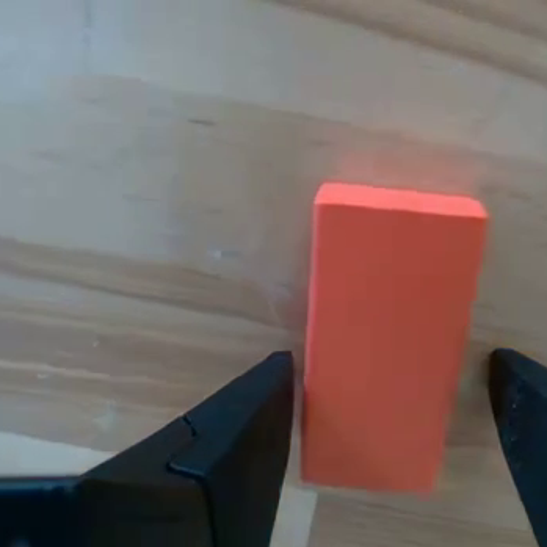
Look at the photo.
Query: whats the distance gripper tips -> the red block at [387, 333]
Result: About 0.7 in straight-line.
